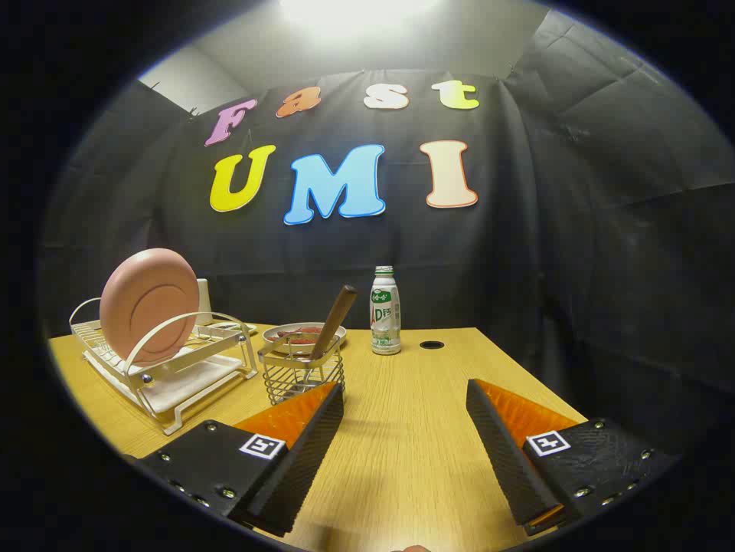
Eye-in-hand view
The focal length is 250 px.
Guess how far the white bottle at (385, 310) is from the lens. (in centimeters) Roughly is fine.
Its depth is about 47 cm.
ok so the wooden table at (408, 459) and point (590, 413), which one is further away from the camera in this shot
Point (590, 413), it's more distant.
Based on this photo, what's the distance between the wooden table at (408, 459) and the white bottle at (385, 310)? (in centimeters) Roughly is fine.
34 cm or so.
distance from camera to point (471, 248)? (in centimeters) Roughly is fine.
68 cm or so.
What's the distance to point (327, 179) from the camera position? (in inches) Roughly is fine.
30 in from the camera.
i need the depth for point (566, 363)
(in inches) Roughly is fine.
Roughly 18 in.
